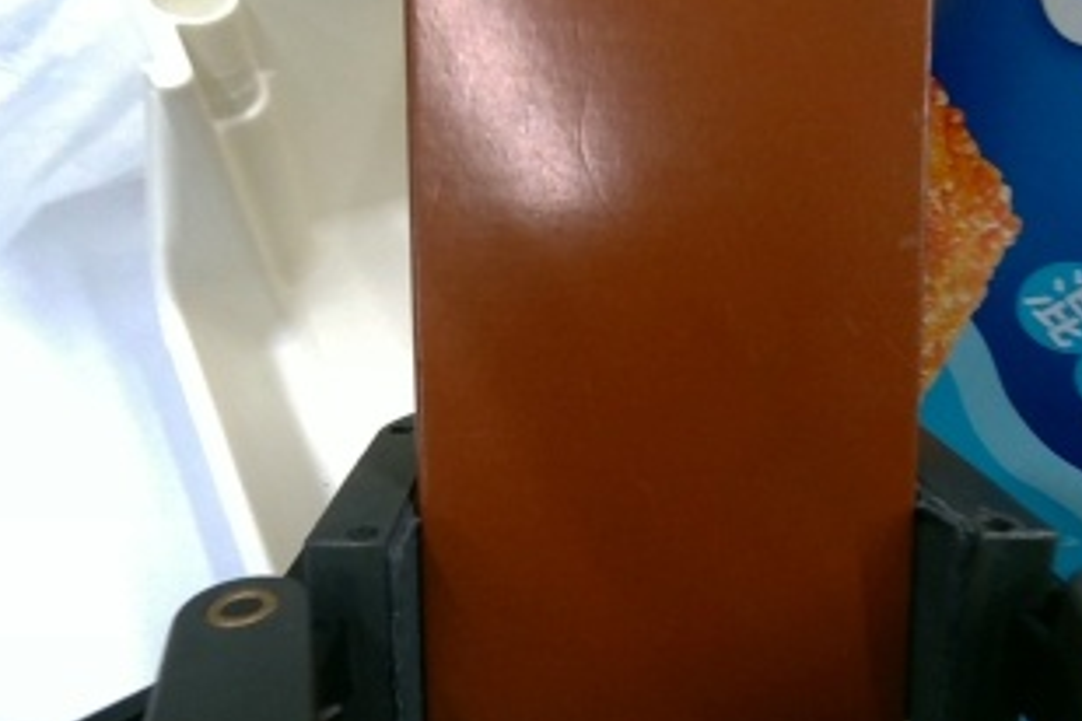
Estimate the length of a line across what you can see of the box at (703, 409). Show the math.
Actual size ≈ 4.8 cm
Edges: (421, 409), (915, 409)
Size in the image = 915 - 421 = 494 px
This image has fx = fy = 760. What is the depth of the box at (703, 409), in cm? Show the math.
Distance from the camera = focal length · actual size / size in the image = 760 · 4.8 / 494 = 7.4 cm
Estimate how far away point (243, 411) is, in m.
0.187
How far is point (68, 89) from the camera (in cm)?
15.6
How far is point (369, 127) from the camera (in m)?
0.204
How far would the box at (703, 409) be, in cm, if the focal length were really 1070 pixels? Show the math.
Distance from the camera = focal length · actual size / size in the image = 1070 · 4.8 / 494 = 10.4 cm
